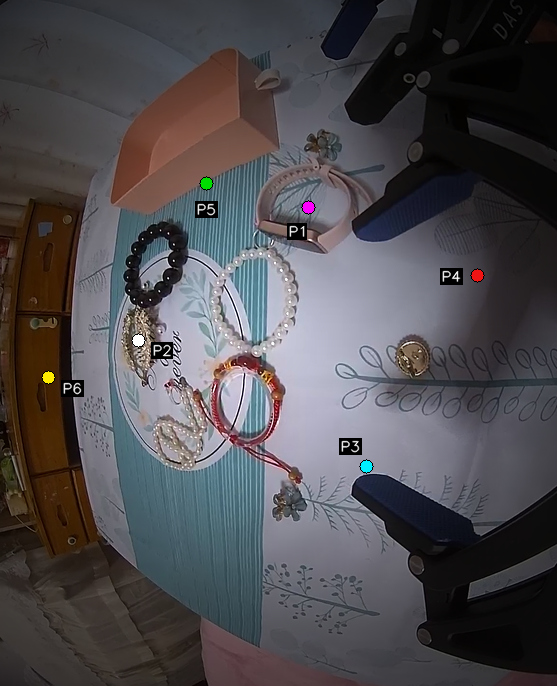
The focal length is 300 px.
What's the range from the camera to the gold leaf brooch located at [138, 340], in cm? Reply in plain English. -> The distance from the camera to the gold leaf brooch located at [138, 340] is 27.8 cm.
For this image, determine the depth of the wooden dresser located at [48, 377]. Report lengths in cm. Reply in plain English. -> From the lens, the wooden dresser located at [48, 377] is about 67.9 cm away.
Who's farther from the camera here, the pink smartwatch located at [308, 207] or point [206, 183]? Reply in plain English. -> Out of the pink smartwatch located at [308, 207] and point [206, 183], the one further from the camera is point [206, 183].
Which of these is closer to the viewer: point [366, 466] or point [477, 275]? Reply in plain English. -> Weighing point [366, 466] against point [477, 275] for camera distance, the nearer is point [477, 275].
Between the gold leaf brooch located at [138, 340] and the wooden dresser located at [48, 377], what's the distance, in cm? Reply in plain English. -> Straight-line distance, the gold leaf brooch located at [138, 340] to the wooden dresser located at [48, 377]: 68.6 cm.
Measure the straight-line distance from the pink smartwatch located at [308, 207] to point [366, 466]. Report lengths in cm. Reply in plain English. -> The 3D distance between the pink smartwatch located at [308, 207] and point [366, 466] comes to 16.8 cm.
